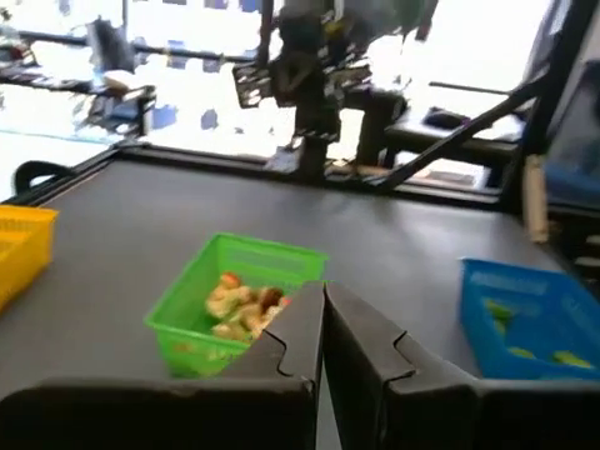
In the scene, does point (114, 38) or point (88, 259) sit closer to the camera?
point (88, 259)

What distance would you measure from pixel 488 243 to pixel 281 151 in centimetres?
42.8

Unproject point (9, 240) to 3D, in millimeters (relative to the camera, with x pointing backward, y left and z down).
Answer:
(-401, 298, 16)

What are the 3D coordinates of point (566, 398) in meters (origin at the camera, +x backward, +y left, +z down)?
(-0.035, -0.023, 0.015)

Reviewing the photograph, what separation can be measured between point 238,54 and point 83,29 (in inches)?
44.62

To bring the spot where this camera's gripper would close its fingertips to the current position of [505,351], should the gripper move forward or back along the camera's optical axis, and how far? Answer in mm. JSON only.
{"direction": "forward", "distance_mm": 185}

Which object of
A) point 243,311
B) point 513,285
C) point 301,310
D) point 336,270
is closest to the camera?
point 301,310

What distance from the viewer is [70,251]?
1.452 feet

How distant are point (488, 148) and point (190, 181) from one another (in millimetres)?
615

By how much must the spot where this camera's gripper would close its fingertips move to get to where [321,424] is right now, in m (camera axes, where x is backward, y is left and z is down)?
(-0.176, -0.009, 0.121)

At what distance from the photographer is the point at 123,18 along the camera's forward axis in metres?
2.891

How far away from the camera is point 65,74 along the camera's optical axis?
6.657ft

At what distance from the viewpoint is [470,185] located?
877 millimetres

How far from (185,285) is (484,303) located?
0.254 m

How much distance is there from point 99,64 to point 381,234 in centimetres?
288.5

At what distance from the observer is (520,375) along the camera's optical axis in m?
0.301

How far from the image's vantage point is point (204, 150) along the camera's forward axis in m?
0.801

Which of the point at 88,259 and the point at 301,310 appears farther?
the point at 88,259

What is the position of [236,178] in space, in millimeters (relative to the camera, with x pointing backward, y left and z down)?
(-731, 115, -85)

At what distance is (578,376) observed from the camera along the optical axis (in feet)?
0.952

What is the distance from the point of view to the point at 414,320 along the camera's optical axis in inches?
16.28

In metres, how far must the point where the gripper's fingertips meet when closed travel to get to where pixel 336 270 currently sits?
0.375

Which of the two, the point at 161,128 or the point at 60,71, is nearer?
the point at 60,71

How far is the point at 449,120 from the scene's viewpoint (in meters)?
1.106

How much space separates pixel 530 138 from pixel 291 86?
441 millimetres

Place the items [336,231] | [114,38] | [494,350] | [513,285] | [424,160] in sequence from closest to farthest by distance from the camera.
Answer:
[494,350] → [513,285] → [336,231] → [424,160] → [114,38]

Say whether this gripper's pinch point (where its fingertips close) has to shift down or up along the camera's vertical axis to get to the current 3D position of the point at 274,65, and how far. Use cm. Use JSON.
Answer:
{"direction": "up", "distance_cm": 21.8}
